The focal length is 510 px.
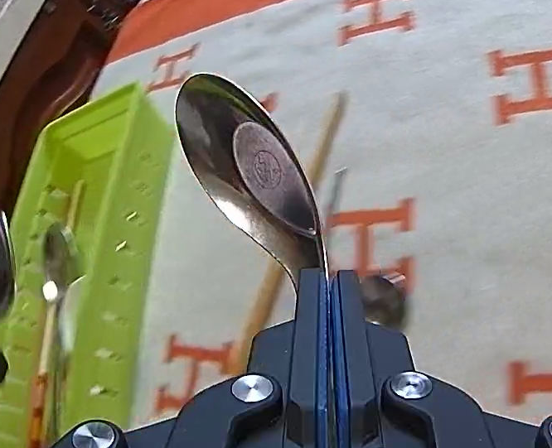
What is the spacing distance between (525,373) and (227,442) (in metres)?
0.138

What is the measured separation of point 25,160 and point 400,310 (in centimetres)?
47.3

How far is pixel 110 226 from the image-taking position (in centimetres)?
27.6

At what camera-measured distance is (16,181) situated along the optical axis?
51.2 centimetres

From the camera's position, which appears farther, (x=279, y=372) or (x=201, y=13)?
(x=201, y=13)

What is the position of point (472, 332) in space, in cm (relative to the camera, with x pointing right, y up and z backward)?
(7.5, -4.4, -18.5)

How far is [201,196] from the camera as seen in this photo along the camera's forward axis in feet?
0.993

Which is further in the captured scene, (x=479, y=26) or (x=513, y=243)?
(x=479, y=26)

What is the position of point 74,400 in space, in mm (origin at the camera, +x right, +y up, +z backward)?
(-102, -91, -232)

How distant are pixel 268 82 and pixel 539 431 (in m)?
0.277

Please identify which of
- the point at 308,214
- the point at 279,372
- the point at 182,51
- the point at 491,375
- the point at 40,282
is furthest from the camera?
the point at 182,51

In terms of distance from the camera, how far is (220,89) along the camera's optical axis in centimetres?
14.5

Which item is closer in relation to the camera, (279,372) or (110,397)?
(279,372)

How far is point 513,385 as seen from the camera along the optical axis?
0.551 ft

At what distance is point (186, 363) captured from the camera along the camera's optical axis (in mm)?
259

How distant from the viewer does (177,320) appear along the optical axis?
274 mm

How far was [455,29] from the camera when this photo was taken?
0.808 ft

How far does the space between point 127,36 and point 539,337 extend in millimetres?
443

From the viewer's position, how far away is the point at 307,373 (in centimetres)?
8.8

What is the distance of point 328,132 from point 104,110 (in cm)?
17.1

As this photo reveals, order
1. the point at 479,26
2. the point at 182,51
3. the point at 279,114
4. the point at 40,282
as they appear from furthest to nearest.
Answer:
1. the point at 182,51
2. the point at 40,282
3. the point at 279,114
4. the point at 479,26

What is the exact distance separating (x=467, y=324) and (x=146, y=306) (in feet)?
0.602

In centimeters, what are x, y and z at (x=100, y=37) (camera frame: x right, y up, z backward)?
(-23.6, 23.8, -61.1)
